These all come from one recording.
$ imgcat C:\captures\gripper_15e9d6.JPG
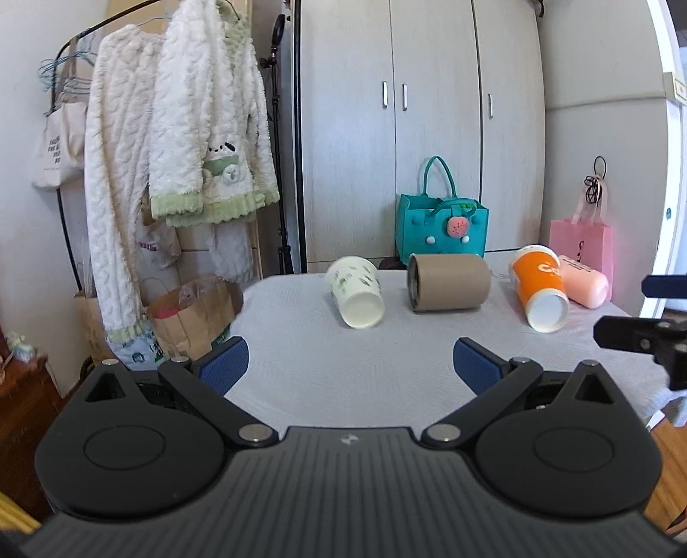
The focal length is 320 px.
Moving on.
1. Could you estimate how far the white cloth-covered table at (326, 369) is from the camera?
303 mm
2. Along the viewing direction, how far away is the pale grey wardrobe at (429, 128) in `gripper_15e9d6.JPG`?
1025 mm
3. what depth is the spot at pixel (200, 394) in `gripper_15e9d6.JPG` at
72 mm
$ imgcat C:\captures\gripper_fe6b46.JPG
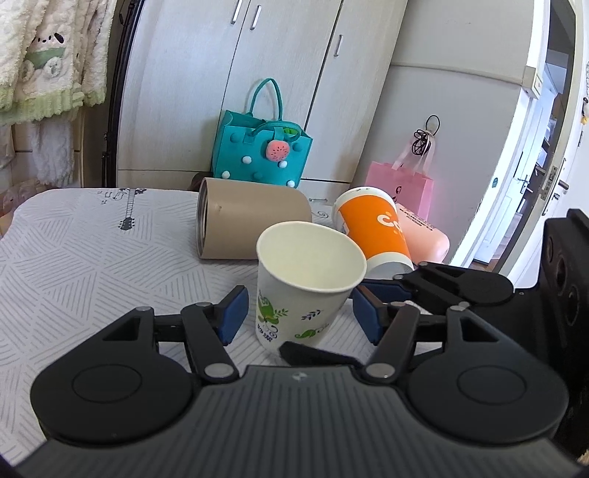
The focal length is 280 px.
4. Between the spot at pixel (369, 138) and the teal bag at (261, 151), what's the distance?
641 mm
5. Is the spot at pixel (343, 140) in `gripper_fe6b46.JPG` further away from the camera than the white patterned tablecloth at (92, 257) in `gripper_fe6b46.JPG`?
yes
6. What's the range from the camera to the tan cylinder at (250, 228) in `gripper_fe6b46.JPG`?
231 mm
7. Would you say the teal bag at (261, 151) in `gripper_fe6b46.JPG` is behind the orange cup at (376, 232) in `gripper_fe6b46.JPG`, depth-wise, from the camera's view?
yes
